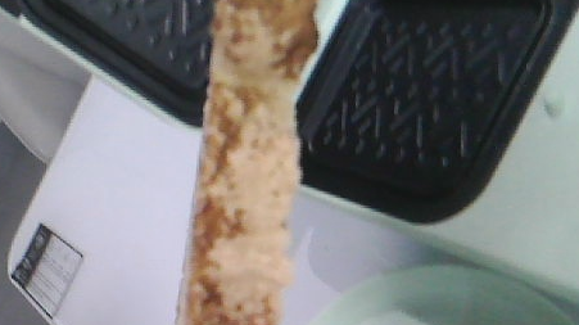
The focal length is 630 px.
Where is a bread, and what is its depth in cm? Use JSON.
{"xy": [265, 37], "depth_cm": 8.4}
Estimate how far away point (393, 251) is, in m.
0.359
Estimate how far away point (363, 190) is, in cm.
31.2
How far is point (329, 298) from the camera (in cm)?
38.0
